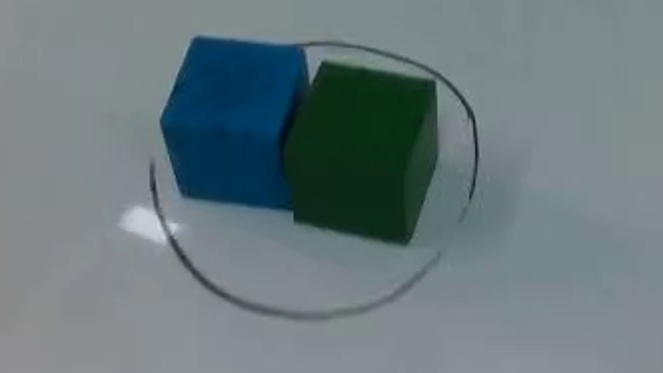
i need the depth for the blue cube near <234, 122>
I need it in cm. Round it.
Approximately 47 cm.

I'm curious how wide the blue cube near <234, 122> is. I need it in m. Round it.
Close to 0.05 m.

